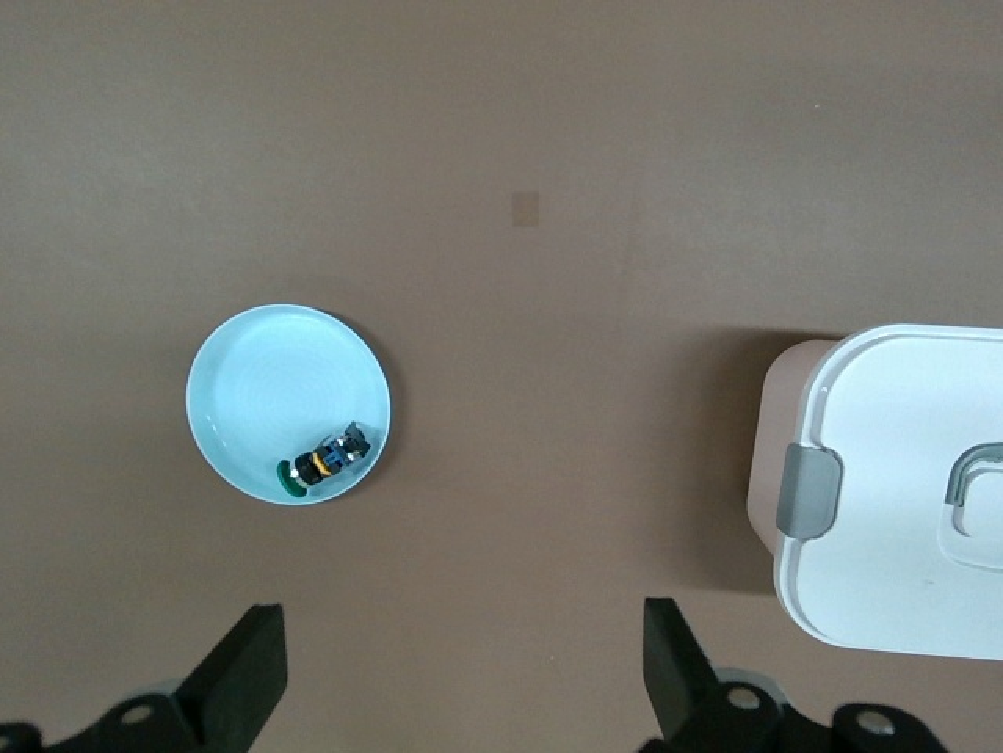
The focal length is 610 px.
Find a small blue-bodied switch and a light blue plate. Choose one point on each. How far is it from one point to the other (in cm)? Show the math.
Small blue-bodied switch: at (333, 458), depth: about 53.1 cm
Light blue plate: at (268, 377), depth: about 55.4 cm
Offset across the image: about 9.7 cm
Depth offset = 55.4 - 53.1 = 2.3 cm
Total distance = sqrt(offset across the image^2 + depth offset^2) = sqrt(9.7^2 + 2.3^2) = 10.0 cm
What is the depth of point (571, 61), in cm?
51.3
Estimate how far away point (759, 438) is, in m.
0.54
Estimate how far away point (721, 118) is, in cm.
51.9
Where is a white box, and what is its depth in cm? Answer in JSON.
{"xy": [892, 518], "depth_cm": 41.9}
